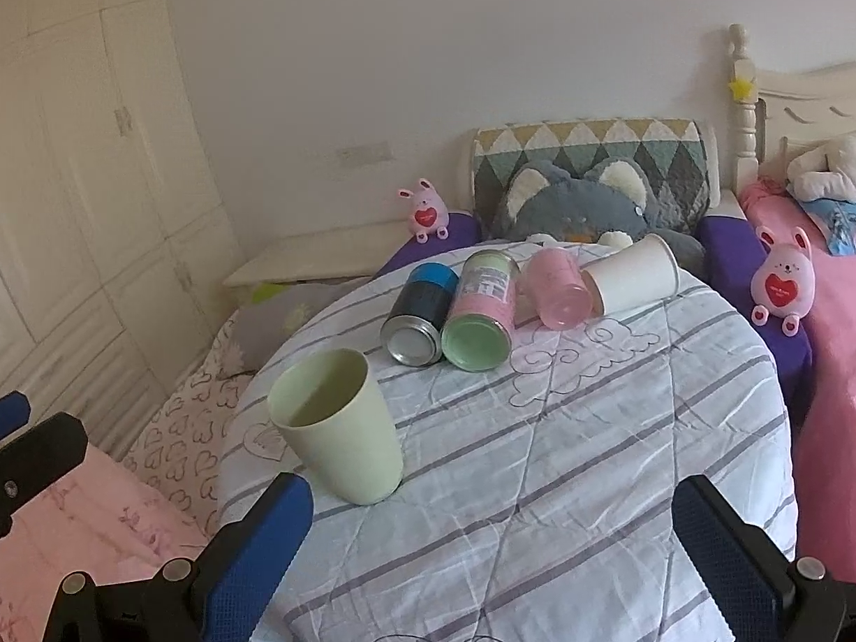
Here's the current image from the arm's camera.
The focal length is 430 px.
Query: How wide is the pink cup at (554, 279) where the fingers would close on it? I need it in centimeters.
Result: 5.3 cm.
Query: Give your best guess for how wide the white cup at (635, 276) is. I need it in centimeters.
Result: 6.3 cm.
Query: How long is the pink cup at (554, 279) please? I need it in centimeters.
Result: 8.6 cm.
